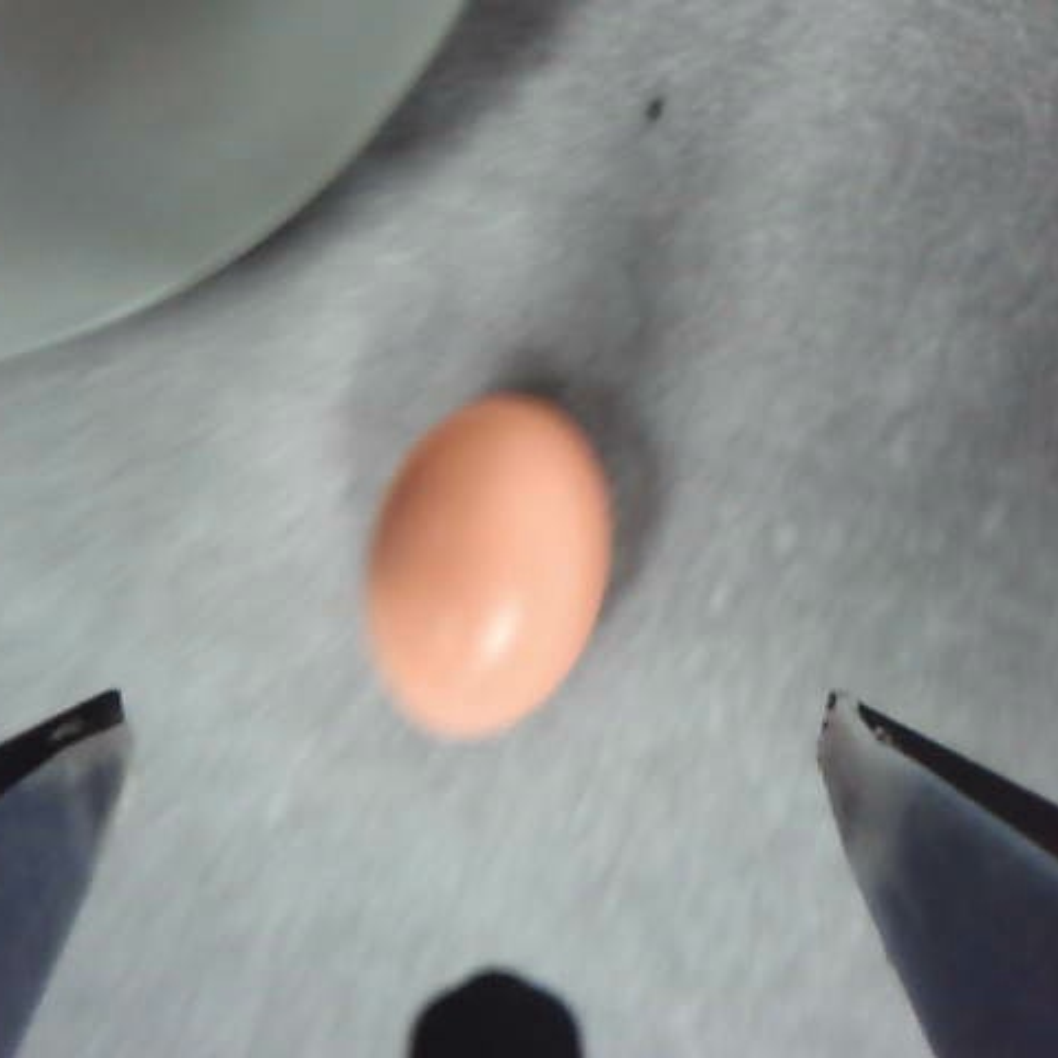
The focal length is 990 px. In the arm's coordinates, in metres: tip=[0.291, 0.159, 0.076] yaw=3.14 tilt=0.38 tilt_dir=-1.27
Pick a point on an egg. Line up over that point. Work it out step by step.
Egg: pixel (490, 545)
Where the gripper would land: (501, 677)
Offset right in the picture ≈ -0.002 m
Offset up in the picture ≈ 0.022 m
Picture right, in the arm's axes = (cos(yaw), sin(yaw)) = (cos(3.14), sin(3.14)) = (-1.000, 0.002)
Picture up, in the arm's axes = (-sin(yaw), cos(yaw)) = (-0.002, -1.000)
Move = offset right × picture right + offset up × picture up = -0.002 × (-1.000, 0.002) + 0.022 × (-0.002, -1.000) = (0.002, -0.022) m
New position = tip + move = (0.291, 0.159) + (0.002, -0.022) = (0.293, 0.137) m
Distance to move = √(0.002² + (-0.022)²) = 0.022 m
Lined up before the move (within 0.02 m)? 0.022 ≥ 0.02, so no
